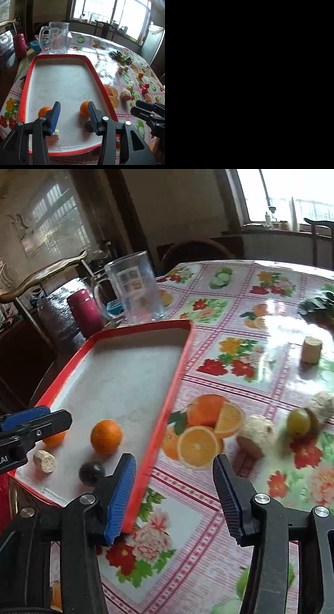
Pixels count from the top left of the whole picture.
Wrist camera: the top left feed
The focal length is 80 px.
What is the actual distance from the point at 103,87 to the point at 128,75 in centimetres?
23.0

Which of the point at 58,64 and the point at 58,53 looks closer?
the point at 58,64

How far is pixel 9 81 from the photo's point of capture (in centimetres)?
20.7

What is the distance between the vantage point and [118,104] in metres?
0.221

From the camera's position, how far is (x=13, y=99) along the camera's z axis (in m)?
0.149

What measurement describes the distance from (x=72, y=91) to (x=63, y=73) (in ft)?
0.251

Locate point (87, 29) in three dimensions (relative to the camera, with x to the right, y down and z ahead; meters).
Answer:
(0.139, -1.056, 1.297)

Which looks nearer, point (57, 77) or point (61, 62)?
point (57, 77)

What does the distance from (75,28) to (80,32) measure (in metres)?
0.143

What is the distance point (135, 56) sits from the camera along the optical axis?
1.761ft

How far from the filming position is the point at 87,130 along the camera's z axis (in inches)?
5.42

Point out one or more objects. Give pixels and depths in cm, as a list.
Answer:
- tray (91, 67): 27.5 cm

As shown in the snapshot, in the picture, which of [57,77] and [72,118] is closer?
[72,118]

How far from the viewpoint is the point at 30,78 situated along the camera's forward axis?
198mm

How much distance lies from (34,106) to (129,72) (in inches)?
18.09

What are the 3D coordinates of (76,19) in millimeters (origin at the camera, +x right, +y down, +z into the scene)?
(-77, -1292, 1219)

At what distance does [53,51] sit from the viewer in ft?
0.965

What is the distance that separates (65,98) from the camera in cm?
19.2
